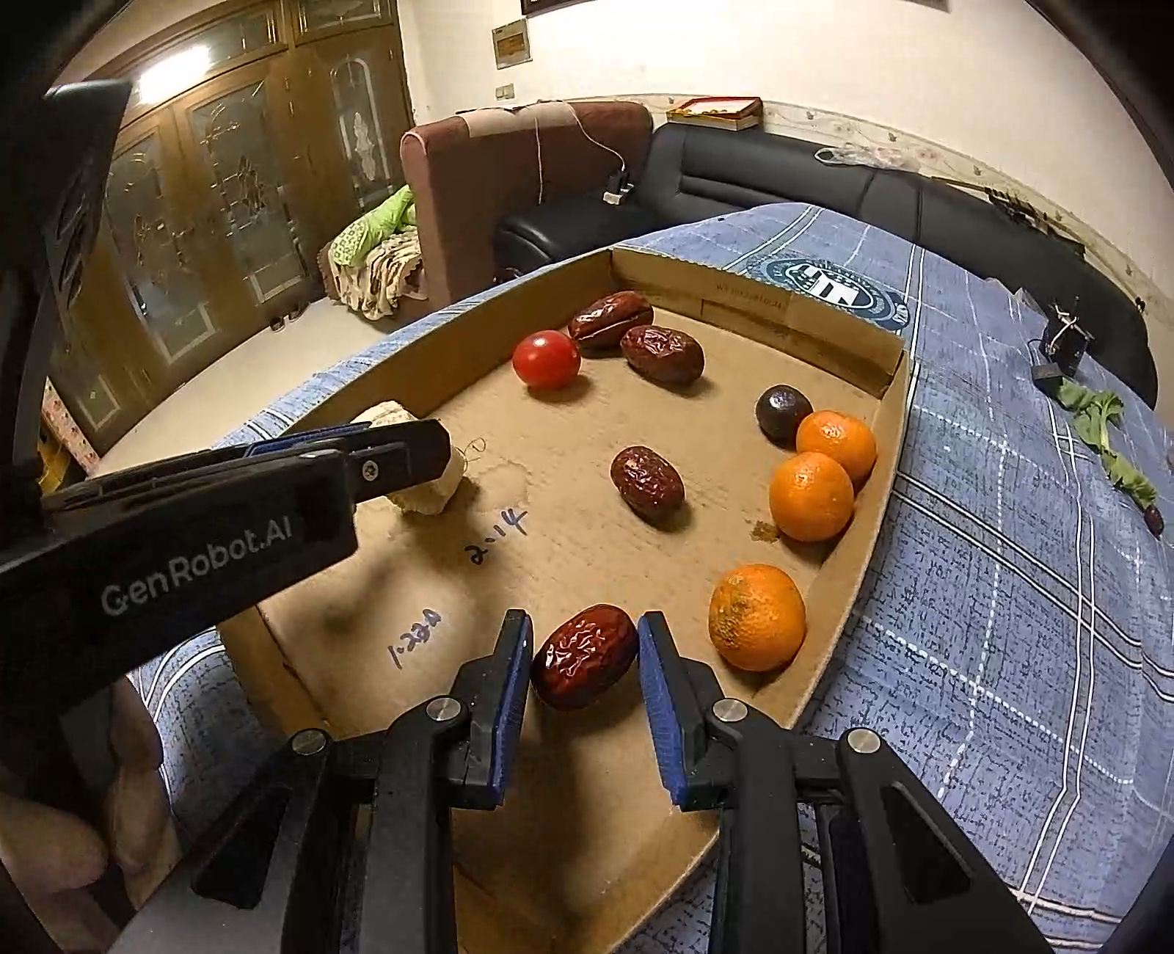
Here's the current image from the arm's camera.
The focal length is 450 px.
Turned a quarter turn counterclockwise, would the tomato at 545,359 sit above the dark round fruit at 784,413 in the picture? no
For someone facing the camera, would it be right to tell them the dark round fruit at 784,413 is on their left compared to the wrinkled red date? yes
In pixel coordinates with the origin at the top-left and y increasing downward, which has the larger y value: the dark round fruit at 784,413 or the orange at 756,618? the orange
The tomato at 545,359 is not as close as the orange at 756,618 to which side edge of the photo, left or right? right
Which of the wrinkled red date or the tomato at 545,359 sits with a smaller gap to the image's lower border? the wrinkled red date
